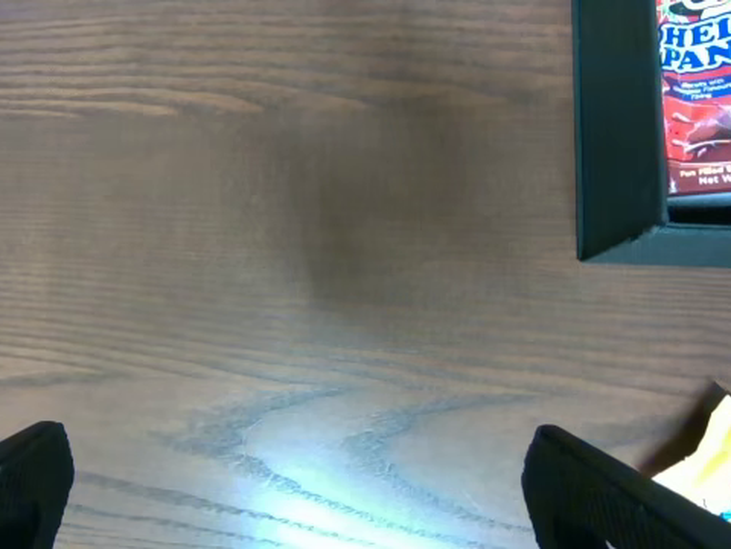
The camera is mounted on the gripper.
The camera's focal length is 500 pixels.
<question>In this wrist-cam shot, is the packet near 724,478 on the left or the right side of the fingers?</question>
<answer>right</answer>
<question>How far forward of the tool tip is the packet near 724,478, along the tool axis in inches? Digits only.</question>
<answer>4.2</answer>
<question>Tell me the up/down offset of the packet near 724,478 relative to the end effector's line of sight in the wrist image. Give it in inches.</question>
<answer>down: 5.1</answer>
